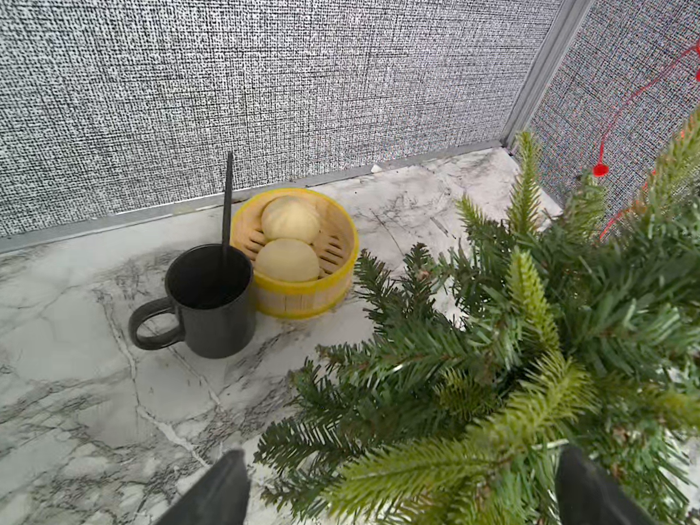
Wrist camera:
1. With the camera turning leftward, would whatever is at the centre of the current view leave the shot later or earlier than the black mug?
earlier
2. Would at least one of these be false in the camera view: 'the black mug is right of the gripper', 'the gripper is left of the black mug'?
yes
